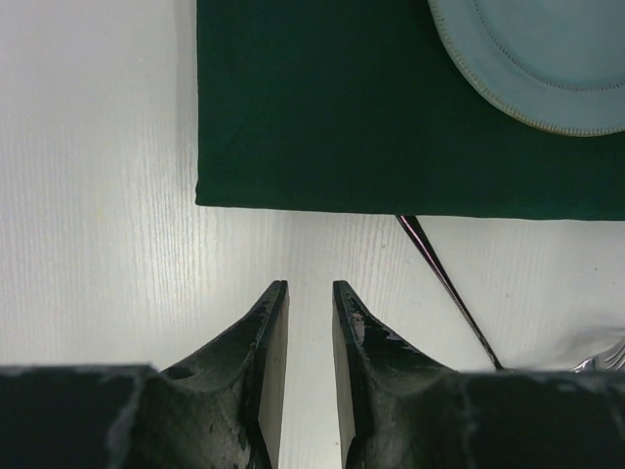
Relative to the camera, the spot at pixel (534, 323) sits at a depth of 0.310 m.
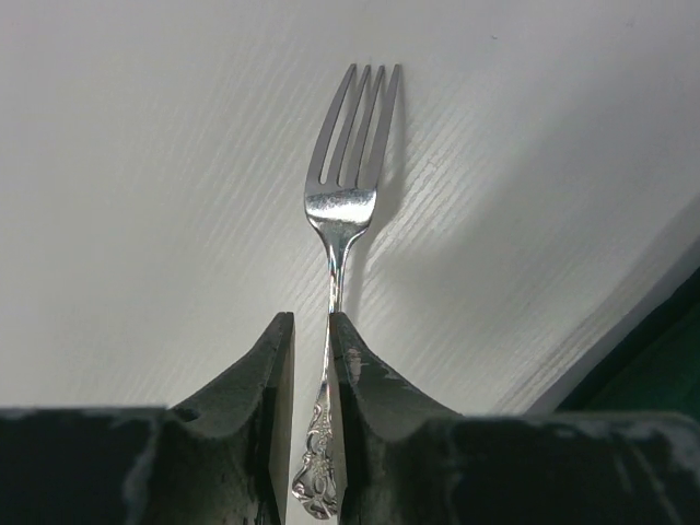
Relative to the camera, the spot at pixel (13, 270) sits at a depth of 0.260 m.
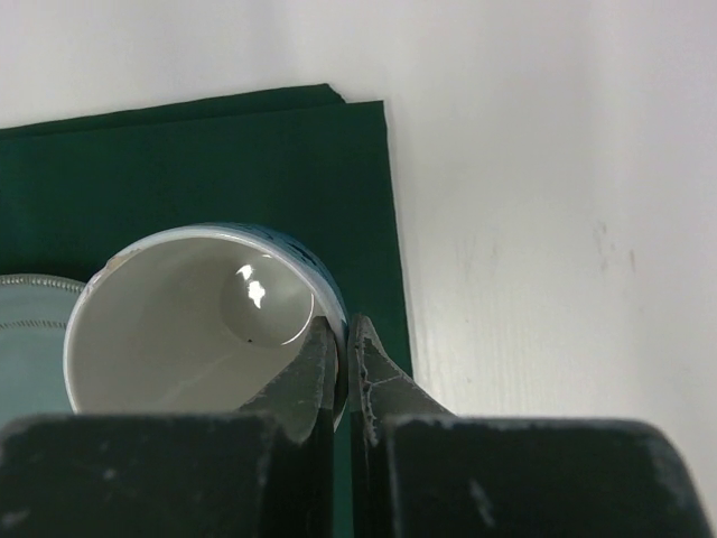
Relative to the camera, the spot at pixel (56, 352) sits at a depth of 0.281 m.
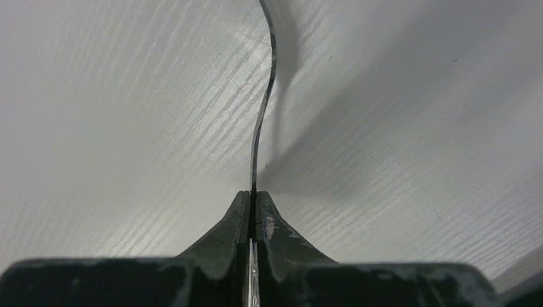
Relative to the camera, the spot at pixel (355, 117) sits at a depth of 0.134 m.
